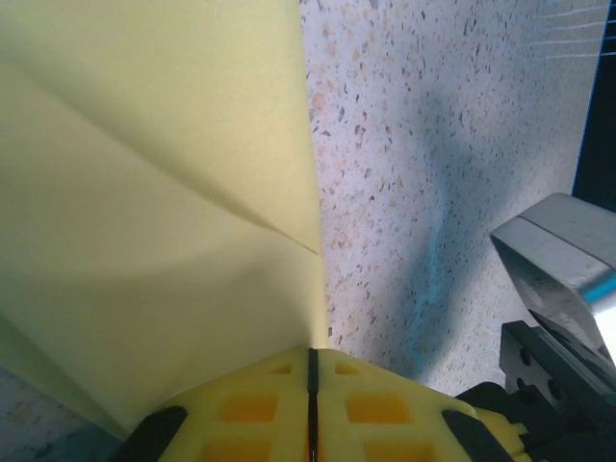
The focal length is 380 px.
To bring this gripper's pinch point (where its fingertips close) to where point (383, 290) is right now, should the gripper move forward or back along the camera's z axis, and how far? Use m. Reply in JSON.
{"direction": "forward", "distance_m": 0.034}

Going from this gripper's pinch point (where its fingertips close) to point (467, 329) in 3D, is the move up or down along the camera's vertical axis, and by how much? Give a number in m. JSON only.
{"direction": "down", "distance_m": 0.024}

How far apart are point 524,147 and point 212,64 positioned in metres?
0.235

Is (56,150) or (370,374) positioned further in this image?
(370,374)

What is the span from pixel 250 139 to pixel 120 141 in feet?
0.075

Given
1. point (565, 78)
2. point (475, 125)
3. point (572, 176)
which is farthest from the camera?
point (572, 176)

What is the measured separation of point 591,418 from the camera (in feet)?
0.361

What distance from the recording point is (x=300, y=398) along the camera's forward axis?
0.066 metres

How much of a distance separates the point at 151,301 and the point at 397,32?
94 mm

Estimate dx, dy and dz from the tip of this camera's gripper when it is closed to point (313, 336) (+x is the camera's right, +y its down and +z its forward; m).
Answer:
(0.000, -0.007, 0.002)

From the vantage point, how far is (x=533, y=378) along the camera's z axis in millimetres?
136

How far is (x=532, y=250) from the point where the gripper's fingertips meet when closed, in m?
0.065

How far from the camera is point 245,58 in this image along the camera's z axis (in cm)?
6.5

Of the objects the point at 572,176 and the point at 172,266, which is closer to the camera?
the point at 172,266

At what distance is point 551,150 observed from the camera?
1.013 feet

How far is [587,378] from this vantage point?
124 millimetres

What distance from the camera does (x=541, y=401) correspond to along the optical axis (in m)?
0.125

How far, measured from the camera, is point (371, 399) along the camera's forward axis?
0.228ft

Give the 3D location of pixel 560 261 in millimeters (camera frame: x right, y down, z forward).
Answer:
(61, 7, 90)

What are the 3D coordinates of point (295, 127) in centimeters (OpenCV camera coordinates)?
(-0.2, -2.1, 7.7)

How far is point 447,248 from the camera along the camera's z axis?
0.166m

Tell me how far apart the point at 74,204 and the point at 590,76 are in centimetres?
50.8

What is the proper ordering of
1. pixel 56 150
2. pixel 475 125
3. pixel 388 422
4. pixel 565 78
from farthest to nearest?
1. pixel 565 78
2. pixel 475 125
3. pixel 388 422
4. pixel 56 150

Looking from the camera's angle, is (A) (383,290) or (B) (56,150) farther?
(A) (383,290)

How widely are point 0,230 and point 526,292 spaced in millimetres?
136

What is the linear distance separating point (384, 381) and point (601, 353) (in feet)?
0.236

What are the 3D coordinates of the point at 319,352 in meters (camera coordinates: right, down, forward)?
(0.003, 0.028, 0.084)
